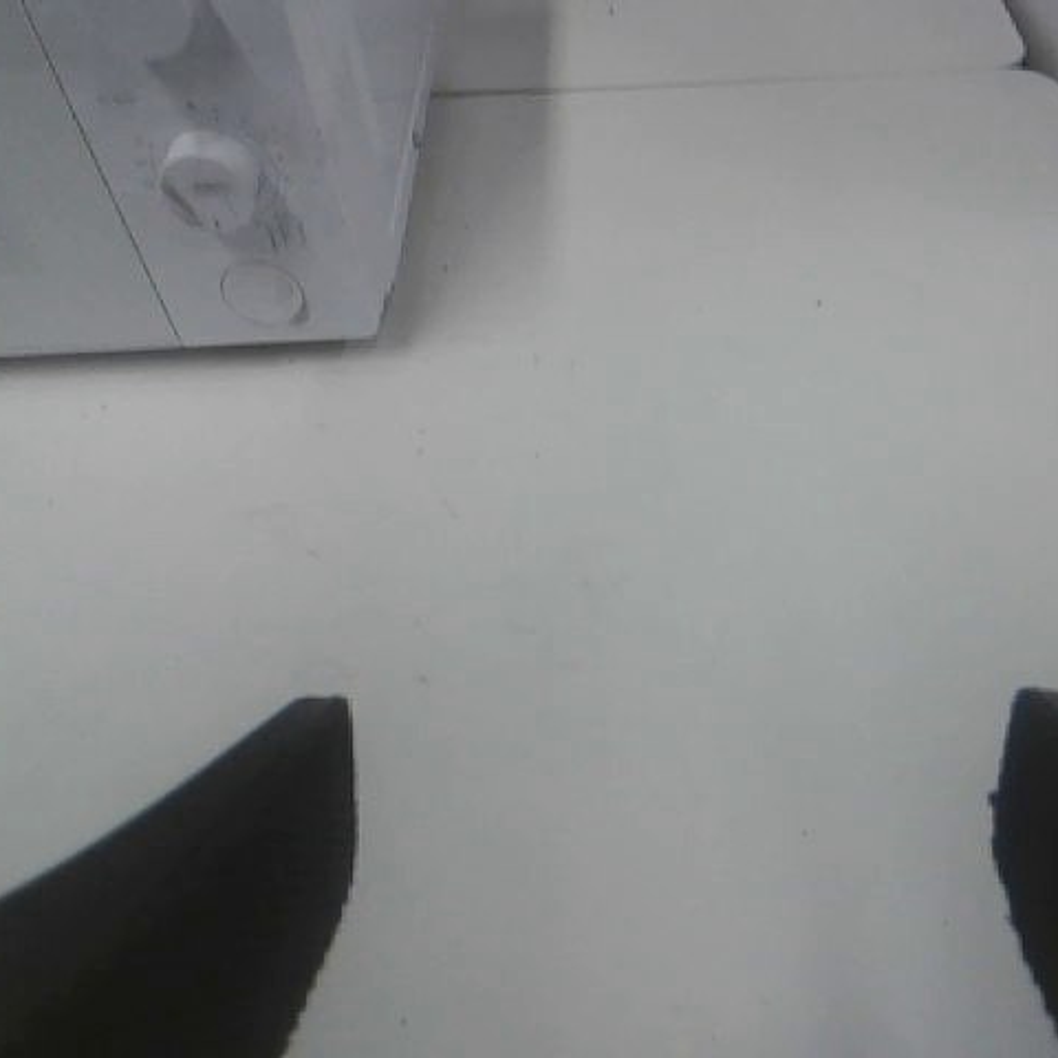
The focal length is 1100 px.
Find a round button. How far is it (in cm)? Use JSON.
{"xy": [263, 292], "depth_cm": 50.0}
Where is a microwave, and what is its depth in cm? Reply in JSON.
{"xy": [195, 166], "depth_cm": 43.3}
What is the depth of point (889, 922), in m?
0.360
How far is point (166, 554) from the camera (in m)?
0.464
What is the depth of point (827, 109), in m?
0.687
